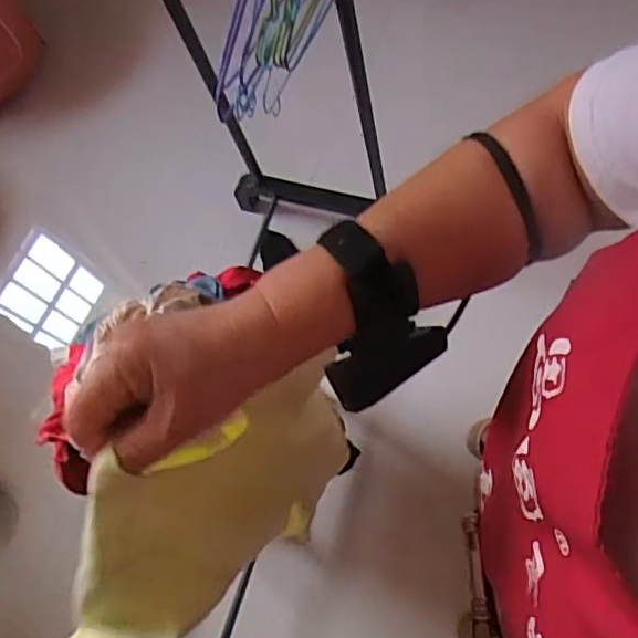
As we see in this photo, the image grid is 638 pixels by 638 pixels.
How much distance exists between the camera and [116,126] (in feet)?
6.215

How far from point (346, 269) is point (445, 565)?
49.00 inches

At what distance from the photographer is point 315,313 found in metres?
0.319

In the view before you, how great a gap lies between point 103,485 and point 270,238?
4.203 ft

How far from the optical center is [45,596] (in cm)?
148.6

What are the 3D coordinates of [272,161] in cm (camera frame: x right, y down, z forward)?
(-8.5, -34.7, 140.4)

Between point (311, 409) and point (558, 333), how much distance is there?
0.872 ft

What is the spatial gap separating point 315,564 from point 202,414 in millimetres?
1130

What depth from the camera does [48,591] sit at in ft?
4.883

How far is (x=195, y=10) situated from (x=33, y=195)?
113.2cm

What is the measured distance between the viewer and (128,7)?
5.496 ft

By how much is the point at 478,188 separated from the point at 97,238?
207.9 centimetres

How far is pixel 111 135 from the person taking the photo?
191.1 cm

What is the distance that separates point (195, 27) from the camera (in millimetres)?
1046

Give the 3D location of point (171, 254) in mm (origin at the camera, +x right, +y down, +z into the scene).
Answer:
(-478, -231, 2308)

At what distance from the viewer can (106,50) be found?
1746mm

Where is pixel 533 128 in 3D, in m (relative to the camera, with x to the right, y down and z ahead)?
(0.118, -0.104, 0.323)

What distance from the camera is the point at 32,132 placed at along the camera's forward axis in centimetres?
186.4
